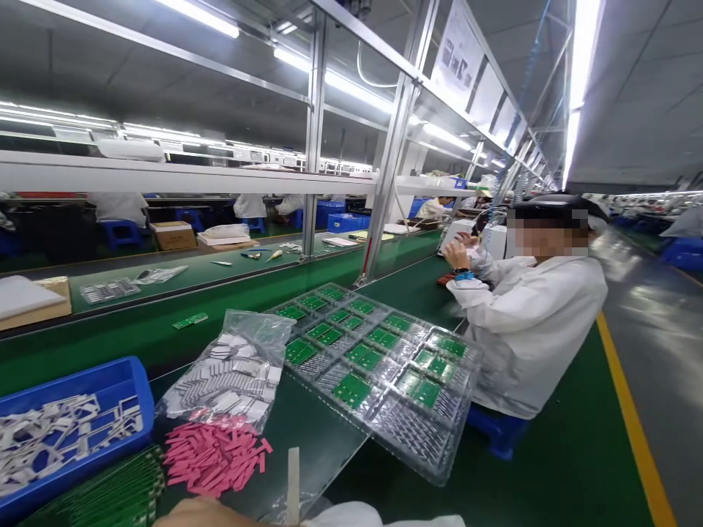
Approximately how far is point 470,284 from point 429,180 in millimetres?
613

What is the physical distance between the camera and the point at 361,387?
465 millimetres

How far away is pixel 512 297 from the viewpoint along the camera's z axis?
2.288ft

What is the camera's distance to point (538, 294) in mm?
654

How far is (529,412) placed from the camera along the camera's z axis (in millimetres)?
890

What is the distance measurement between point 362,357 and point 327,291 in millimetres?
321

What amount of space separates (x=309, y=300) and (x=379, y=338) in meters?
0.266

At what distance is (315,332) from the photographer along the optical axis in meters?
0.593

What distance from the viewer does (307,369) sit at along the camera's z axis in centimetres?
48.3

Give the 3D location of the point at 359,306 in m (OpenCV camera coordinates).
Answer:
(0.023, 0.182, 0.738)

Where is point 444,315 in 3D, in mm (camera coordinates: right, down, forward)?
(373, 283, 964)

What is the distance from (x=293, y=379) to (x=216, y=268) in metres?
0.743

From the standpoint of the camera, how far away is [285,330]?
52.4 cm

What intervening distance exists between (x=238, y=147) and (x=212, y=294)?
15.754ft

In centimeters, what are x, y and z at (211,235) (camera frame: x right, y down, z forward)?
(-139.3, -36.5, 216.3)

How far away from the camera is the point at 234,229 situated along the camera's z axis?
2.211m

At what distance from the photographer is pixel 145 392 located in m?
0.341

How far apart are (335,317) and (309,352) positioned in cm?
15.6
